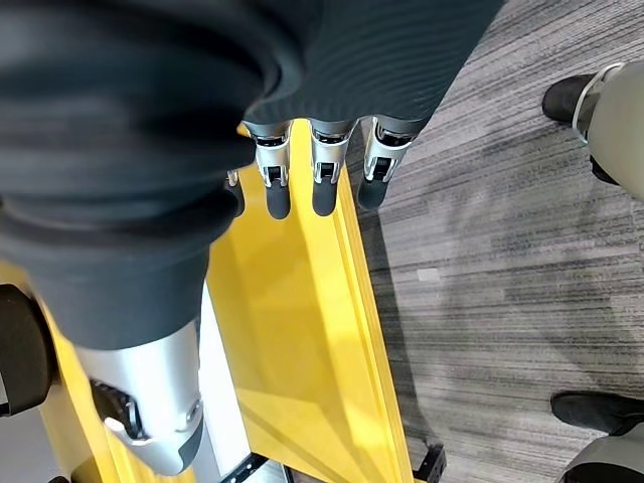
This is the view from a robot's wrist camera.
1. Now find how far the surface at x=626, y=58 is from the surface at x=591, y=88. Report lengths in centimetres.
7.1 cm
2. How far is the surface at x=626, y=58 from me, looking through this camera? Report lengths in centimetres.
39.7 cm
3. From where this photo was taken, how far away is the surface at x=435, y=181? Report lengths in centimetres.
56.2 cm
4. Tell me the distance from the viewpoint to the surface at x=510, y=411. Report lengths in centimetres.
57.0 cm
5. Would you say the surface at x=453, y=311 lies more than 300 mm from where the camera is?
Yes
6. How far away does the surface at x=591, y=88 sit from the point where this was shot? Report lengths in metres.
0.394 m
